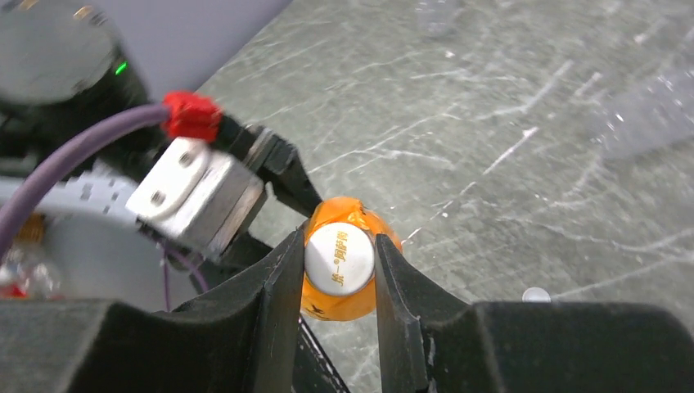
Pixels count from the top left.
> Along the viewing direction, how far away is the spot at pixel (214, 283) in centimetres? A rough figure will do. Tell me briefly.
The spot at pixel (214, 283) sits about 55 cm away.
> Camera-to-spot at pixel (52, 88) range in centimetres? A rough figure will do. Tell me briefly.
Estimated at 15 cm.
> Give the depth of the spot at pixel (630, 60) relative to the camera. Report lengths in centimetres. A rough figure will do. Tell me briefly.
48 cm, roughly.
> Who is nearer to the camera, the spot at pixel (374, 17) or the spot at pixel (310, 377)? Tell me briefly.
That's the spot at pixel (310, 377).
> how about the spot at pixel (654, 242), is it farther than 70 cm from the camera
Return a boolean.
False
